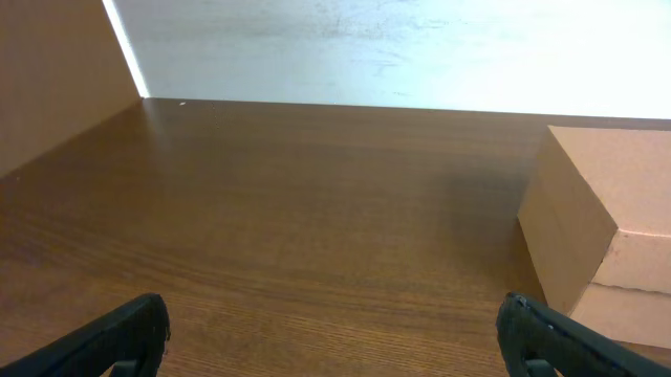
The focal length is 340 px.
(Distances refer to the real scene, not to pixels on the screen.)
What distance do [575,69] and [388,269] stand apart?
1.465 feet

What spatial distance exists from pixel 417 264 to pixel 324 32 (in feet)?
1.36

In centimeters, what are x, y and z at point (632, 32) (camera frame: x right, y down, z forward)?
(40.3, -21.3, 46.0)

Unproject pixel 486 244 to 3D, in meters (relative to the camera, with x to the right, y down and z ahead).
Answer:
(0.140, 0.052, 0.317)

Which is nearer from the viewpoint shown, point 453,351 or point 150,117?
point 453,351

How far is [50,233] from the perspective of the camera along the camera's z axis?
14.04 inches

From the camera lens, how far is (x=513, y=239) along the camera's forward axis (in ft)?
1.05

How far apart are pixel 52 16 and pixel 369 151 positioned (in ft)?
1.71

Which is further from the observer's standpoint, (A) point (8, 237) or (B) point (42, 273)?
(A) point (8, 237)

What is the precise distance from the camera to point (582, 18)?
463 mm

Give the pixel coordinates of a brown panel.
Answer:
(52,73)

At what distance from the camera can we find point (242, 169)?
0.45 metres

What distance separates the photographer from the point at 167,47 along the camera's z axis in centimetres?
62.6

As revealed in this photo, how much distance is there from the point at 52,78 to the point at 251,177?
1.228 ft

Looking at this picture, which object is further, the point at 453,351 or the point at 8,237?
the point at 8,237

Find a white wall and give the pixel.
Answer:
(397, 47)

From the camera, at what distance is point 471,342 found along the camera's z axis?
23.9 centimetres

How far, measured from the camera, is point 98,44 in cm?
58.5

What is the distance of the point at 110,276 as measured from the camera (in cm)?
30.3
